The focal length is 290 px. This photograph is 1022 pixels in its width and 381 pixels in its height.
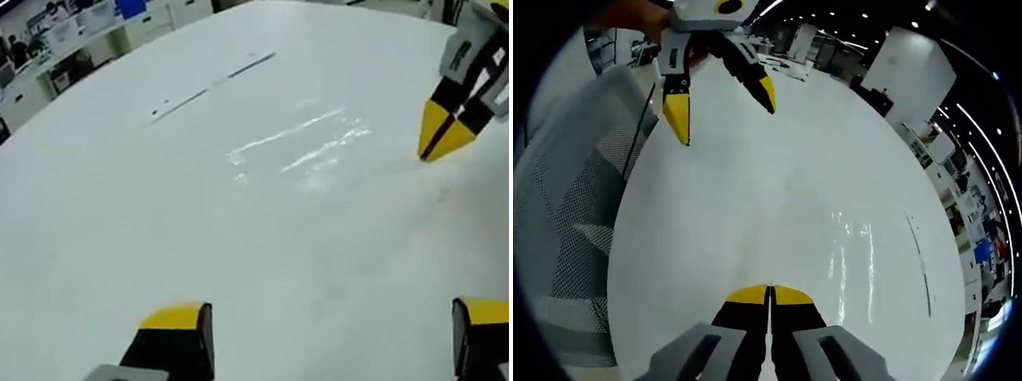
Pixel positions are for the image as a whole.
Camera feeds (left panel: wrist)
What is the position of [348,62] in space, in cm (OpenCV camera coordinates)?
(16.2, -23.2, 46.9)

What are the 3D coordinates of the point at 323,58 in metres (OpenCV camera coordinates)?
(0.120, -0.251, 0.501)

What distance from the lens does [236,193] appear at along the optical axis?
30.8 centimetres

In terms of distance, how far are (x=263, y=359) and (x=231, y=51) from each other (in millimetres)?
621

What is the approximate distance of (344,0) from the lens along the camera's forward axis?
346.0 centimetres

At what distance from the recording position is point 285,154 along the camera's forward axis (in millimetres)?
331

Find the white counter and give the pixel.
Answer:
[76,237]

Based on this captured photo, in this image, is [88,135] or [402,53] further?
[88,135]

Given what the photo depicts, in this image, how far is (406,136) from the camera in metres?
0.31

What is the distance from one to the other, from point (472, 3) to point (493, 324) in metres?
0.20

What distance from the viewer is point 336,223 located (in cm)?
25.1

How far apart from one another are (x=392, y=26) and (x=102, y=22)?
7.745 ft

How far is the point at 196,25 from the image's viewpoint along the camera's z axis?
0.93 metres

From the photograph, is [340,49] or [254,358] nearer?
[254,358]

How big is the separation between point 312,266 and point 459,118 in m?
0.17

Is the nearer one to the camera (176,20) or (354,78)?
(354,78)

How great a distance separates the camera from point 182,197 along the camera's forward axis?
0.32 m

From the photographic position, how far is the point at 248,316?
21.4cm
